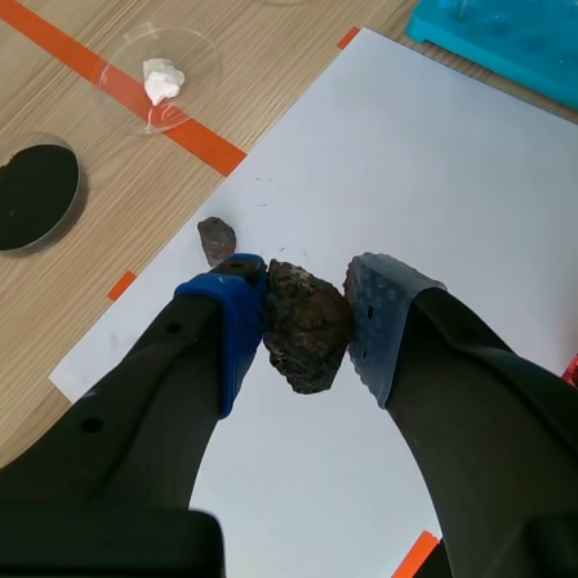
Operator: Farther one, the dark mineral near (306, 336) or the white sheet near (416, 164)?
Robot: The white sheet
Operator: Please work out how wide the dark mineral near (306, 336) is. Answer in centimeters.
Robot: Approximately 2.4 centimeters
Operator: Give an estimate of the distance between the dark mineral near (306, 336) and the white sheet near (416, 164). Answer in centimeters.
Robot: Approximately 18.8 centimeters
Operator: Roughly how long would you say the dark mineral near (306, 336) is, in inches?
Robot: Approximately 1.4 inches
